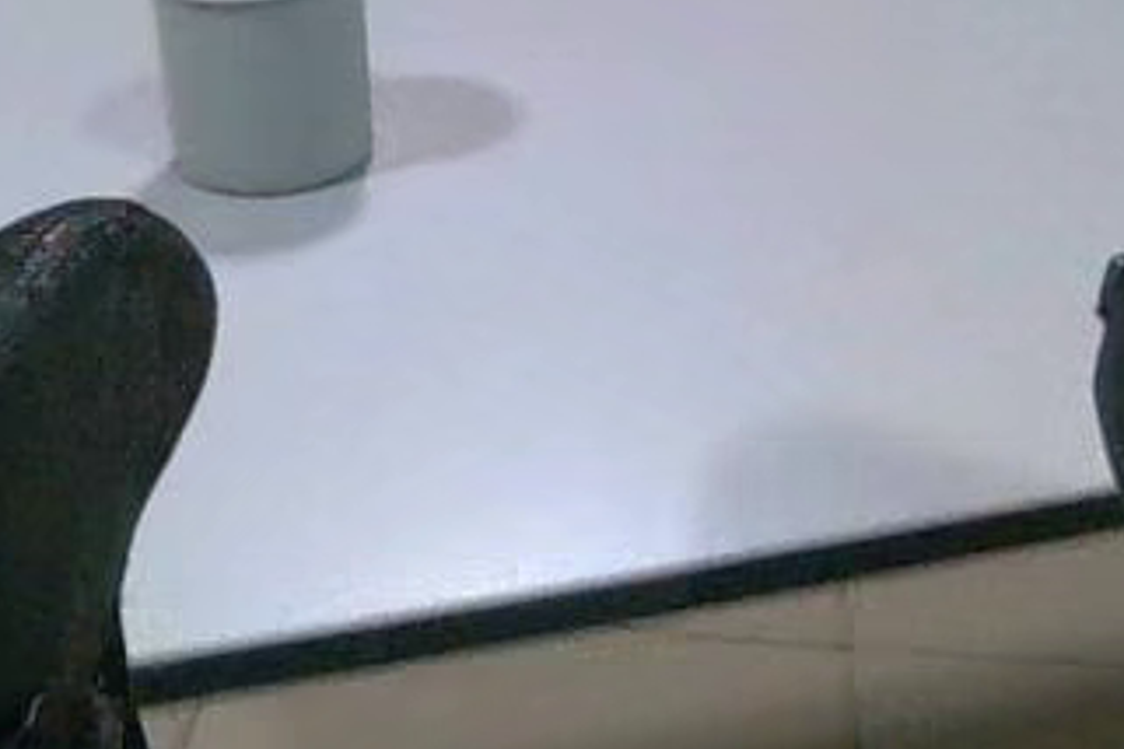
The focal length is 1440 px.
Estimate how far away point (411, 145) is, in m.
0.537
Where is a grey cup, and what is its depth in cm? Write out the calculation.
Location: (264, 61)
Edge pixels: (161, 71), (367, 57)
Size in the image = √((367 − 161)² + (71 − 57)²) = 206 px
Real size ≈ 6.8 cm
Distance = focal length × real size ÷ size in the image = 1440 × 6.8 ÷ 206 = 47.5 cm
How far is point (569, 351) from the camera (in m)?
0.415
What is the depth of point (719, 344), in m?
0.416
